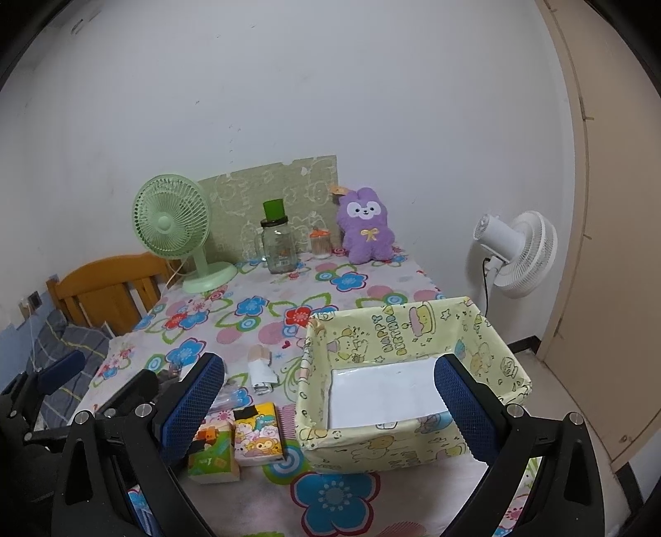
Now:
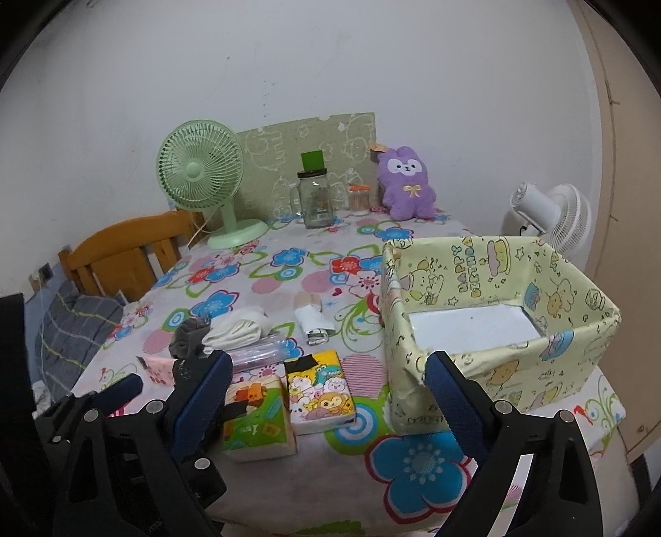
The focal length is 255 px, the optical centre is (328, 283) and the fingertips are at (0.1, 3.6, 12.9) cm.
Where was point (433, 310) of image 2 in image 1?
[362, 366]
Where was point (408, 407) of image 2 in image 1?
[309, 458]
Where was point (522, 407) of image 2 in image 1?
[426, 459]
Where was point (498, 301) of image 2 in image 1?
[426, 355]
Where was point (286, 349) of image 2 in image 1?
[238, 397]
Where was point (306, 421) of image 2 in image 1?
[245, 458]
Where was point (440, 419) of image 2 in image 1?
[338, 467]
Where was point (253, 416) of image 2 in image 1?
[208, 451]
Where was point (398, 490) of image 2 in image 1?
[313, 514]
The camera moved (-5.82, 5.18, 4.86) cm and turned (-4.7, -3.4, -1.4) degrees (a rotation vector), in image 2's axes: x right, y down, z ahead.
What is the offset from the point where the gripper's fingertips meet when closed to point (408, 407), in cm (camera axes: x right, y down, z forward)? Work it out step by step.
Match in image 1: (309, 458)
Lens distortion: too large to triangulate
Estimated depth ≈ 13.6 cm
Right of the camera ≈ 4.8 cm
Down from the camera ≈ 7.5 cm
Offset = (right, down, depth) − fingertips = (4.8, 7.5, 13.6) − (0.1, 3.6, 12.9) = (4.7, 3.9, 0.7) cm
Is that point where the fingertips would close? no
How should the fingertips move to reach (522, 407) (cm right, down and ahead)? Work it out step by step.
Match in image 1: (426, 459)
Lens distortion: too large to triangulate
Estimated depth ≈ 14.0 cm
Right of the camera ≈ 15.5 cm
Down from the camera ≈ 9.9 cm
Offset = (right, down, depth) − fingertips = (15.5, 9.9, 14.0) − (0.1, 3.6, 12.9) = (15.4, 6.3, 1.1) cm
Is that point where the fingertips would close? no
